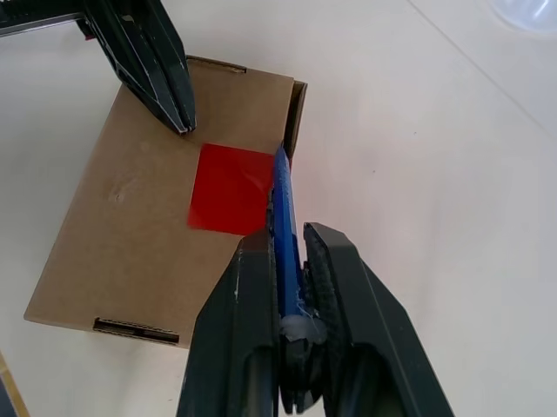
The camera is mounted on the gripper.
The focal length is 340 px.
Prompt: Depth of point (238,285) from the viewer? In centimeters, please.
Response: 7 cm or so.

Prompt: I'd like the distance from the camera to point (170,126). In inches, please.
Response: Somewhere near 6 in.

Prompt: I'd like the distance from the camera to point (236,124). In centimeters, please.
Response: Around 16 cm.

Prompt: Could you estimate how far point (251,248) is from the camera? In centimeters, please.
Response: Maybe 8 cm.

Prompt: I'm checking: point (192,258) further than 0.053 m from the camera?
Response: yes

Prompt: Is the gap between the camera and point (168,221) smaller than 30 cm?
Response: yes

